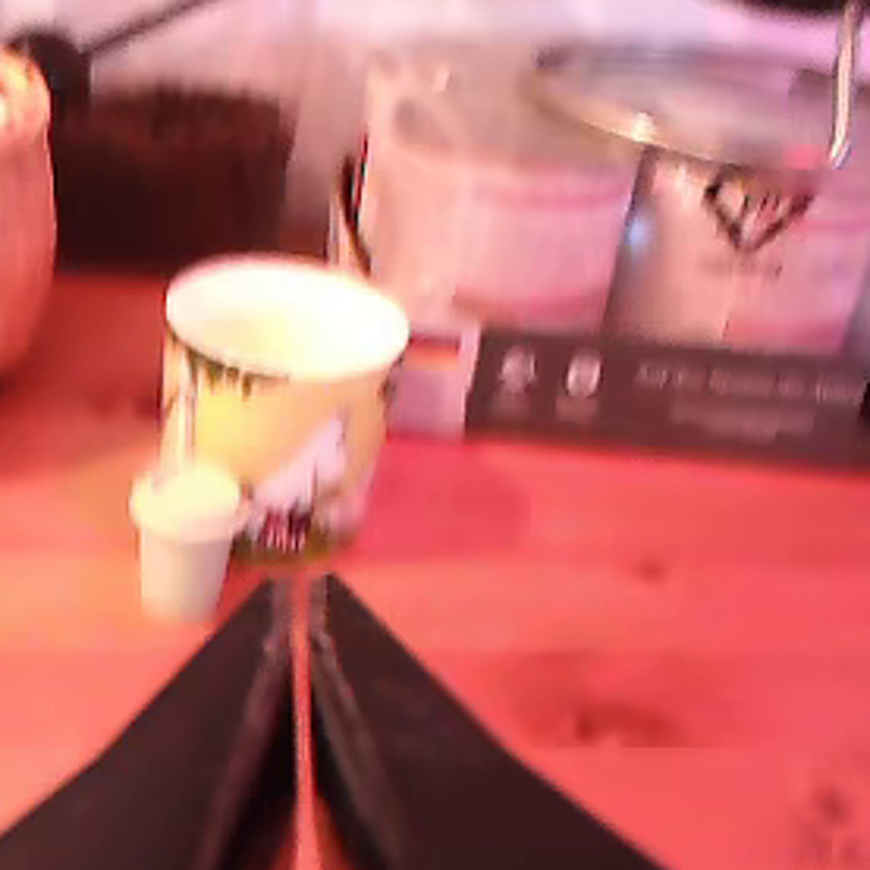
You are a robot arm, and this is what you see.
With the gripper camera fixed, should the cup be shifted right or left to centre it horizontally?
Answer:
Right
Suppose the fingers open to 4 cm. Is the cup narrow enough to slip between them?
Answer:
No
